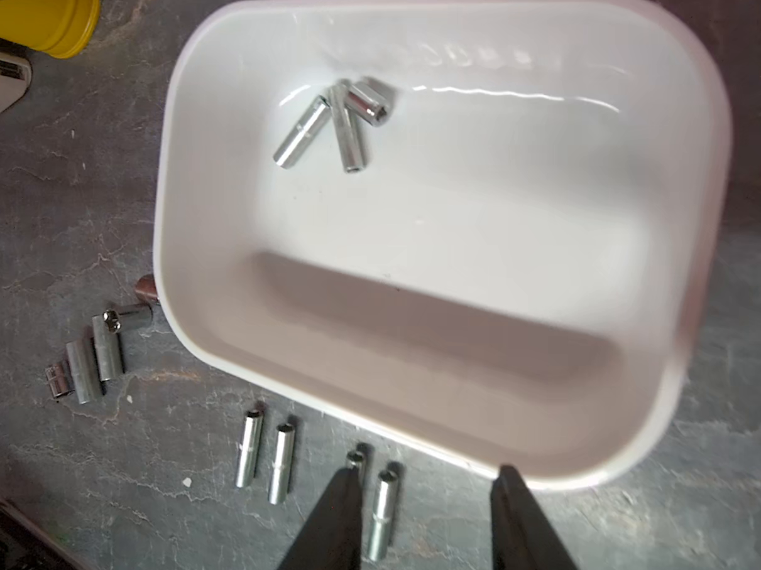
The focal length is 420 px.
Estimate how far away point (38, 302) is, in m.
0.387
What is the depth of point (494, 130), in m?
0.217
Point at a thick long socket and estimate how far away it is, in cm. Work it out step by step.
Pixel: (387, 478)
Opposite edges: (376, 560), (390, 467)
Apparent size = √((390 - 376)² + (560 - 467)²) = 94 px
Real size ≈ 5.4 cm
Depth = focal length · real size / apparent size = 420 · 5.4 / 94 = 24.1 cm
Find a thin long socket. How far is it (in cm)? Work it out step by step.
Pixel: (253, 424)
Opposite edges: (242, 487), (254, 409)
Apparent size = √((254 - 242)² + (487 - 409)²) = 79 px
Real size ≈ 5.1 cm
Depth = focal length · real size / apparent size = 420 · 5.1 / 79 = 27.1 cm
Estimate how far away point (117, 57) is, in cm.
33.5
